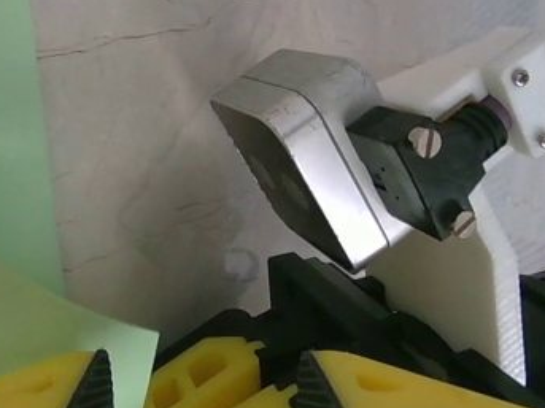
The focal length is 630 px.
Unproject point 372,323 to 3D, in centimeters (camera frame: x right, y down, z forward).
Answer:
(2.3, 2.8, 15.4)

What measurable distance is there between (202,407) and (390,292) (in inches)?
2.24

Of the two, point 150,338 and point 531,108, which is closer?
point 531,108

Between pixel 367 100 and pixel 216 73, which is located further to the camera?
pixel 216 73

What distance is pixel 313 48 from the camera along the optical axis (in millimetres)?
209

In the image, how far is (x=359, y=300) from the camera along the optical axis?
6.43 inches

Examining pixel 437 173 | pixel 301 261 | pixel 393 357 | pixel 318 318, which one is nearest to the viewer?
pixel 437 173

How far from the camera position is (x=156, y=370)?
0.534 ft

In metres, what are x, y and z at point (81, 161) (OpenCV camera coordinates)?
(-0.044, -0.010, 0.140)

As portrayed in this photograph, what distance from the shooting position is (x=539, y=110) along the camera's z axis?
4.69 inches

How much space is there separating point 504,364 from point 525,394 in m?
0.010

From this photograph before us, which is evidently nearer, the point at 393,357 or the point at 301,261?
the point at 393,357

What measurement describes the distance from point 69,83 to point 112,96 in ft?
0.042

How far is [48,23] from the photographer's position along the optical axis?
12.5 cm

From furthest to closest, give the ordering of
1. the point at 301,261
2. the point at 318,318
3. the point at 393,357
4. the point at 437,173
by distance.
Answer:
the point at 301,261 > the point at 318,318 > the point at 393,357 > the point at 437,173

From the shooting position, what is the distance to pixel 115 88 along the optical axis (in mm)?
144

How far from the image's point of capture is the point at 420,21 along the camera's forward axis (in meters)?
0.271

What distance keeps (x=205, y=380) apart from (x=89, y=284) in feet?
0.124

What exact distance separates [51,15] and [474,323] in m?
0.113

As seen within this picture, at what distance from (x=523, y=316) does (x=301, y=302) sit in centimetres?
5.5

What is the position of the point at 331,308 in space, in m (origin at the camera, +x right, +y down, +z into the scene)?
(0.014, 0.026, 0.160)

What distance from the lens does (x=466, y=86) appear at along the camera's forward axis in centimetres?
11.9

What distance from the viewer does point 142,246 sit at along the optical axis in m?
0.162
